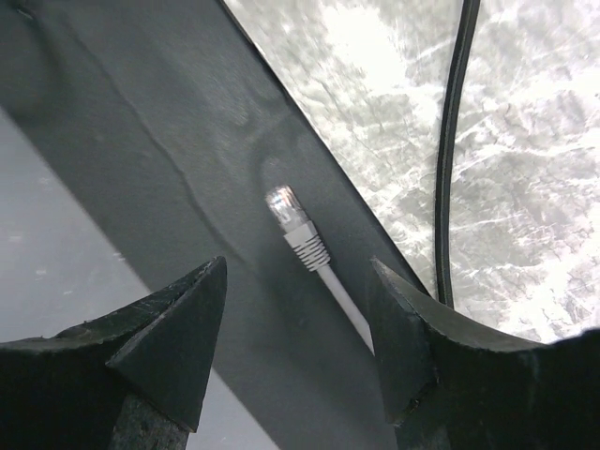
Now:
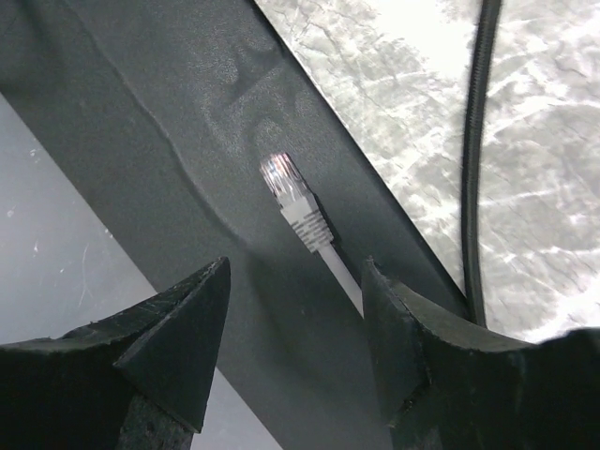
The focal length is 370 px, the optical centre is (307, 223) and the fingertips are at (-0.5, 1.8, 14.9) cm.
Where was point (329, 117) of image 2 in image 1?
[326, 156]
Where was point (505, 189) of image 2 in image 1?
[469, 217]
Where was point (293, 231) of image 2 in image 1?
[295, 253]
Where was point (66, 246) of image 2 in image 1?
[72, 269]
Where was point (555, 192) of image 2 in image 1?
[507, 220]
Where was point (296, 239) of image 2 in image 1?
[297, 260]
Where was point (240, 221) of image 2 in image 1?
[246, 245]
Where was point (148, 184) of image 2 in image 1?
[160, 211]
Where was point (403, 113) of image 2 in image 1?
[388, 155]
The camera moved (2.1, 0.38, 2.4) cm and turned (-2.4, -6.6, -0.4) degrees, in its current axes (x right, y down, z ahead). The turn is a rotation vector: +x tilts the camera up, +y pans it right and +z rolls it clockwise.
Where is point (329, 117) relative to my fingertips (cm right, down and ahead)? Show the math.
In image 1: (326, 156)
Lens distortion: small
With the camera's turn undone = (326, 156) rotated by (2.4, 6.6, 0.4) degrees = (370, 139)
Parallax in x = 370 - 329 = 41 px
Pixels from centre = 370 - 307 = 63 px
Depth = (focal length · move right - pixels from centre · move ahead) / parallax = (370 · 2.1 - 63 · 2.4) / 41 = (777 - 151.2) / 41 = 625.8 / 41 = 15.3 cm
Right of the camera = (x - centre x) · depth / focal length = (329 - 307) · 15.3 / 370 = 0.9 cm
Down from the camera = (y - centre y) · depth / focal length = (117 - 223) · 15.3 / 370 = -4.4 cm
Offset = (right, down, depth) - fingertips = (0.9, -4.4, 15.3) - (-0.5, 1.8, 14.9) = (1.4, -6.2, 0.4) cm
Between the fingers? no
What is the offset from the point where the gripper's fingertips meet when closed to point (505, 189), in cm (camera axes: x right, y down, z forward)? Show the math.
In image 1: (469, 217)
Lens distortion: small
With the camera's turn undone = (469, 217) rotated by (2.4, 6.6, 0.4) degrees = (523, 202)
Parallax in x = 523 - 505 = 18 px
Pixels from centre = 523 - 307 = 216 px
Depth = (focal length · move right - pixels from centre · move ahead) / parallax = (370 · 2.1 - 216 · 2.4) / 18 = (777 - 518.4) / 18 = 258.6 / 18 = 14.4 cm
Right of the camera = (x - centre x) · depth / focal length = (505 - 307) · 14.4 / 370 = 7.7 cm
Down from the camera = (y - centre y) · depth / focal length = (189 - 223) · 14.4 / 370 = -1.3 cm
Offset = (right, down, depth) - fingertips = (7.7, -1.3, 14.4) - (-0.5, 1.8, 14.9) = (8.2, -3.1, -0.5) cm
Between the fingers? no
